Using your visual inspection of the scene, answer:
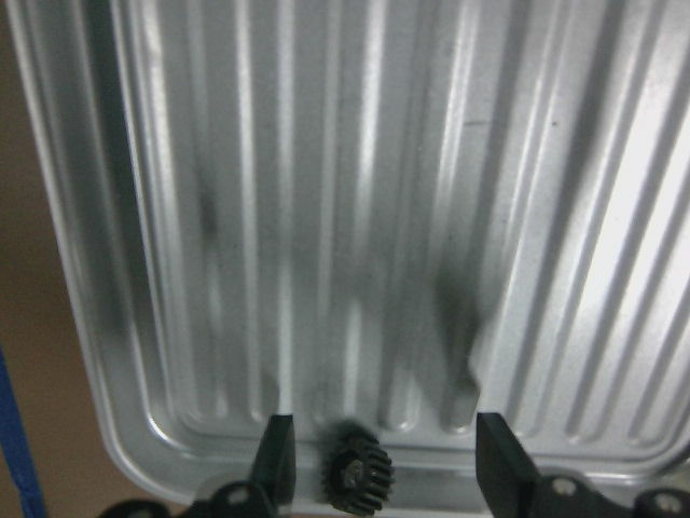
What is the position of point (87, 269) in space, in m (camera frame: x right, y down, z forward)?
(-0.069, 0.003, 0.134)

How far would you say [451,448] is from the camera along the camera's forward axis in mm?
167

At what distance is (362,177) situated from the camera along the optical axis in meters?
0.127

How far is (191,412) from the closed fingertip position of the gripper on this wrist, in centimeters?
6.3

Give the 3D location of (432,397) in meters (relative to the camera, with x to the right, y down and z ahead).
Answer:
(0.027, 0.044, 0.158)

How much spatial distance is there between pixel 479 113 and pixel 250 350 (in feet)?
0.305

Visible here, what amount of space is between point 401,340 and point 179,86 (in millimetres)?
91

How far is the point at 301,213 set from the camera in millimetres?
132

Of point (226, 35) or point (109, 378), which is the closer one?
point (226, 35)

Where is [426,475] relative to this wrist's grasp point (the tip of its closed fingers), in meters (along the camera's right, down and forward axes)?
(0.015, 0.015, 0.009)

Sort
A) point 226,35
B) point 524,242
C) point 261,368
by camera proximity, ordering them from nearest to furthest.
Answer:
point 226,35
point 524,242
point 261,368

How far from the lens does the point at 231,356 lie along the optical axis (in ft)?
0.504

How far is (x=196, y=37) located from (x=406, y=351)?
101mm

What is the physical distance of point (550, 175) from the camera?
0.412ft

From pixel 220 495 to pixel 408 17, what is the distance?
0.113m

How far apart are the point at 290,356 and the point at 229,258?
3.6cm

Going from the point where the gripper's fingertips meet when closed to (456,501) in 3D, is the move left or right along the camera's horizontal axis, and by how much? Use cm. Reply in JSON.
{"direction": "right", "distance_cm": 2.5}

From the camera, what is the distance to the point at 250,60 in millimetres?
116

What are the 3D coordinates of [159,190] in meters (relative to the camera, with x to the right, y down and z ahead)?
(-0.049, -0.018, 0.130)

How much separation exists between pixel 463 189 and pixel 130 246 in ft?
0.297

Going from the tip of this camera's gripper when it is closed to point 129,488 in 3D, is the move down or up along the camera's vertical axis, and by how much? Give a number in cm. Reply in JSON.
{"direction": "down", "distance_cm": 2.6}

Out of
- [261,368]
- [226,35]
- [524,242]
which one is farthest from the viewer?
[261,368]

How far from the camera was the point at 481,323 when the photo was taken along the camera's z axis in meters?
0.145

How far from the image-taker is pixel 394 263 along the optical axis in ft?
0.452

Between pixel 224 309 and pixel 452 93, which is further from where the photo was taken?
pixel 224 309

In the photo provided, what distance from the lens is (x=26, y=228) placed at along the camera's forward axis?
0.137m

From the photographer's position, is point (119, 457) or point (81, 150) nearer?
point (81, 150)
